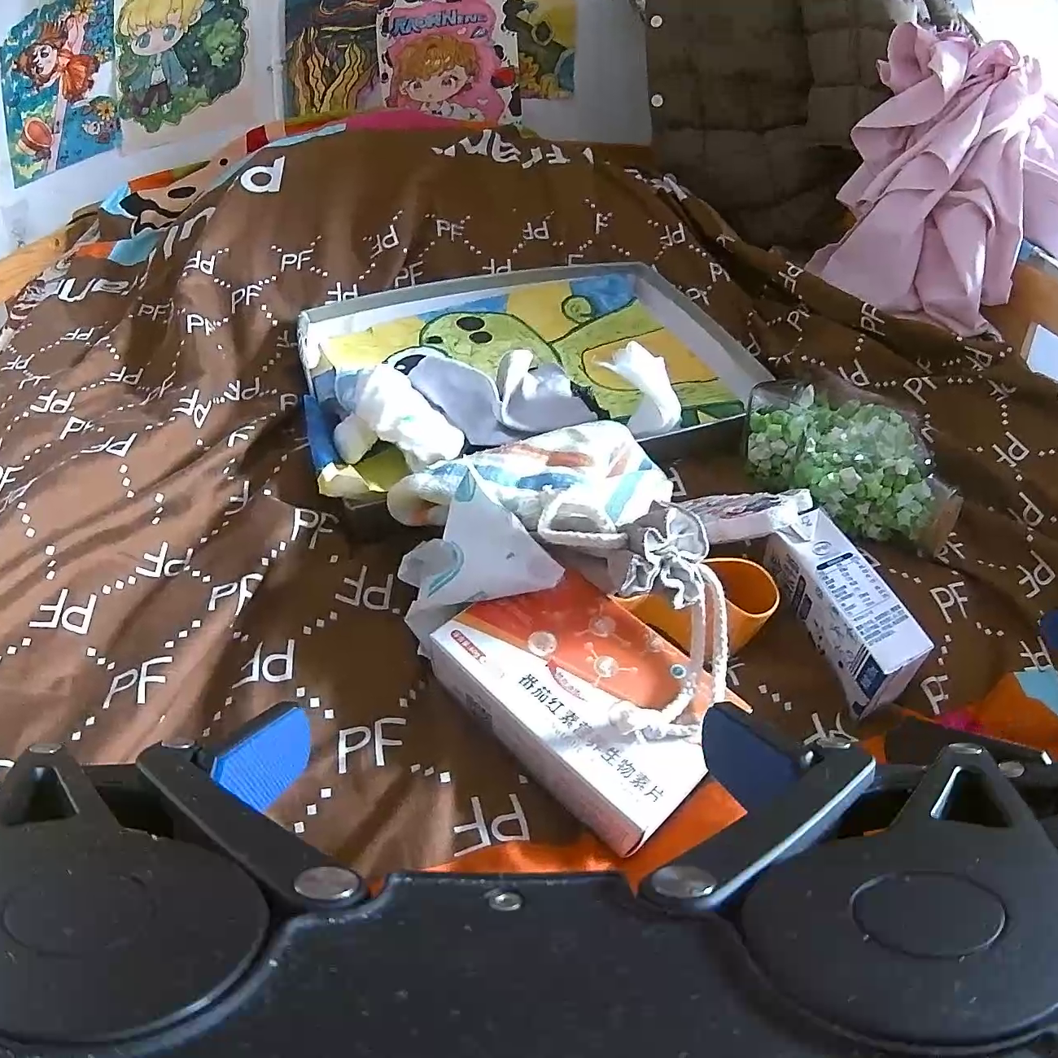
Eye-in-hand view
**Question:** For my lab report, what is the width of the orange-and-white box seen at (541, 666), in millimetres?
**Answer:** around 82 millimetres

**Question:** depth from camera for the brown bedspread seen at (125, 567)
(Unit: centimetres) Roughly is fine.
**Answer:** around 29 centimetres

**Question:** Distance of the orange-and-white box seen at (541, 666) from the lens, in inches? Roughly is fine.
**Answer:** around 10 inches

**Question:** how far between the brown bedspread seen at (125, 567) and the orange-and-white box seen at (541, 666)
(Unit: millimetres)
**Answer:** around 231 millimetres

